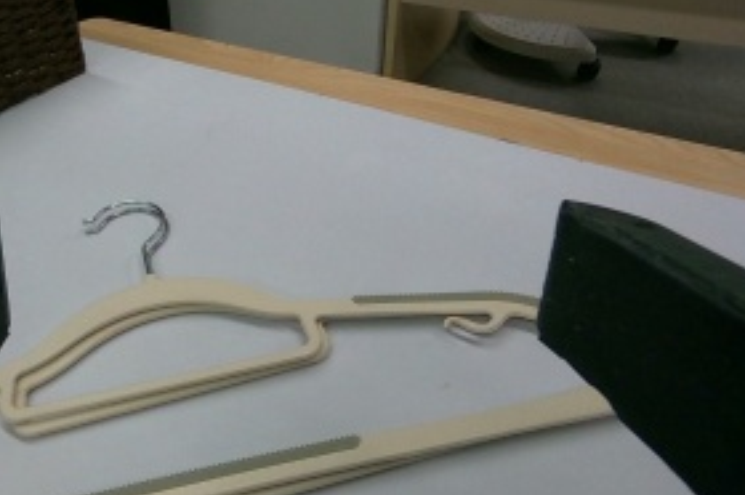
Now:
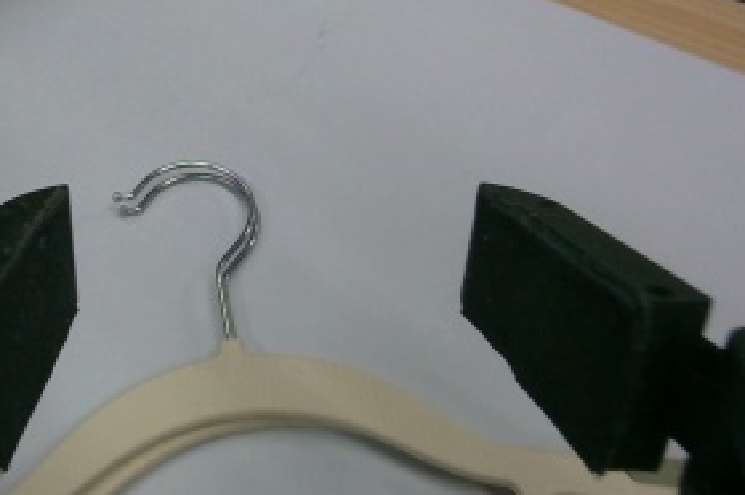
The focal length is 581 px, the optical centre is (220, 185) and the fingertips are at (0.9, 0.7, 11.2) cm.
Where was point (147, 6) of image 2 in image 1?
[100, 129]
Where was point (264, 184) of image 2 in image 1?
[172, 209]
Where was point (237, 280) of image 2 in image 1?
[157, 254]
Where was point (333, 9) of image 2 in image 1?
[217, 118]
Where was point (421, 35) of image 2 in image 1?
[270, 127]
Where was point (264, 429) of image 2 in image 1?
[168, 313]
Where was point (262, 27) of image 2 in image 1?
[171, 132]
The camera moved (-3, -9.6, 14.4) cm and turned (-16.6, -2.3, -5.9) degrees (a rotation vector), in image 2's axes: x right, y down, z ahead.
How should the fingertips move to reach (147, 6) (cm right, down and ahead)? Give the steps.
Match in image 1: (100, 129)
Lens distortion: small
Corrected for the turn = (100, 129) rotated by (16.6, 2.3, 5.9) degrees = (132, -62)
Parallax in y = -62 - 6 = -68 px
Pixels from centre = -62 - 185 = -247 px
Depth = (focal length * move down - pixels from centre * move ahead) / parallax = (581 * (-9.6) - (-247) * 14.4) / (-68) = (-5577.6 - (-3556.8)) / (-68) = -2020.8 / (-68) = 29.7 cm
Right of the camera = (x - centre x) * depth / focal length = (147 - 220) * 29.7 / 581 = -3.7 cm
Down from the camera = (y - centre y) * depth / focal length = (6 - 185) * 29.7 / 581 = -9.2 cm
From the fingertips = (right, down, depth) - fingertips = (-3.7, -9.2, 29.7) - (0.9, 0.7, 11.2) = (-4.6, -9.9, 18.5) cm
Between the fingers? no
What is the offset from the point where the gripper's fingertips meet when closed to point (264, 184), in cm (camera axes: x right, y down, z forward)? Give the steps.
Match in image 1: (172, 209)
Lens distortion: small
Corrected for the turn = (172, 209) rotated by (16.6, 2.3, 5.9) degrees = (201, 34)
Parallax in y = 34 - 184 = -150 px
Pixels from centre = 34 - 185 = -151 px
Depth = (focal length * move down - pixels from centre * move ahead) / parallax = (581 * (-9.6) - (-151) * 14.4) / (-150) = (-5577.6 - (-2174.4)) / (-150) = -3403.2 / (-150) = 22.7 cm
Right of the camera = (x - centre x) * depth / focal length = (264 - 220) * 22.7 / 581 = 1.7 cm
Down from the camera = (y - centre y) * depth / focal length = (184 - 185) * 22.7 / 581 = 0.0 cm
From the fingertips = (right, down, depth) - fingertips = (1.7, 0.0, 22.7) - (0.9, 0.7, 11.2) = (0.8, -0.7, 11.5) cm
Between the fingers? no
